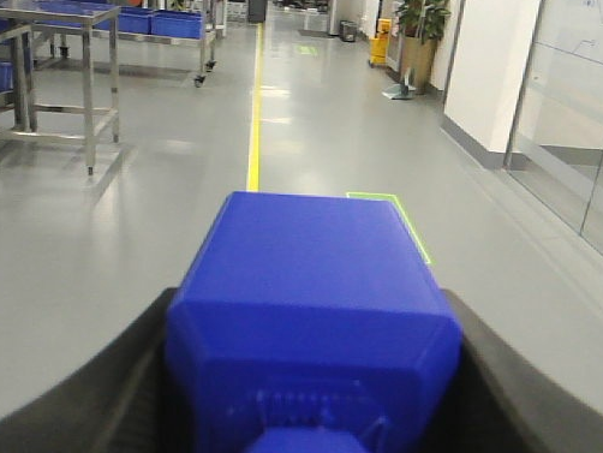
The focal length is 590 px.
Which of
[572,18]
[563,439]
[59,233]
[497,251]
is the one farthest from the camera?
[572,18]

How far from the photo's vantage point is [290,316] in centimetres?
9.4

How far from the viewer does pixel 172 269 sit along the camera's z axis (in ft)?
7.27

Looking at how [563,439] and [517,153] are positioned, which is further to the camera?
[517,153]

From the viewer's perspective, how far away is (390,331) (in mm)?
93

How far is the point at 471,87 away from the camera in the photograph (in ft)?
12.90

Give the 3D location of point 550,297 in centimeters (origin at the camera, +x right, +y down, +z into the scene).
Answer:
(94.8, 26.8, 229.2)

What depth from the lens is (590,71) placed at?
9.169 feet

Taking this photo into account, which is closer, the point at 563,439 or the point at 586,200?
the point at 563,439

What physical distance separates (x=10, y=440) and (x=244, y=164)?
3305mm

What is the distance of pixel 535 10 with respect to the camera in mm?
3279

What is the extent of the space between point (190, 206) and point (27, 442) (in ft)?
8.95

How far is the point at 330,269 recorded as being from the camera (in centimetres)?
10.6

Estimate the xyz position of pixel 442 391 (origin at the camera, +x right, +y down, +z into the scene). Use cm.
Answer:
(2.2, 2.6, 9.7)

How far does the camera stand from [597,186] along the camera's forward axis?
2.74 meters

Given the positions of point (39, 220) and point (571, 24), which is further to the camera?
point (571, 24)

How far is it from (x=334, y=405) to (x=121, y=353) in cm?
3.4

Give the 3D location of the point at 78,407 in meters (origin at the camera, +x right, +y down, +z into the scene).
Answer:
(-0.029, 0.023, 0.080)

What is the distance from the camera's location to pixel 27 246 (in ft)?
7.47

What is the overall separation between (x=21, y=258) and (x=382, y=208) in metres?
2.30

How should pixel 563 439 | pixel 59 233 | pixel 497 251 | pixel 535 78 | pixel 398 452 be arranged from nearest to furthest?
pixel 563 439, pixel 398 452, pixel 59 233, pixel 497 251, pixel 535 78

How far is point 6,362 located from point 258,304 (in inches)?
71.91

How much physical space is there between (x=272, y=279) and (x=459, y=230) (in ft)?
9.12
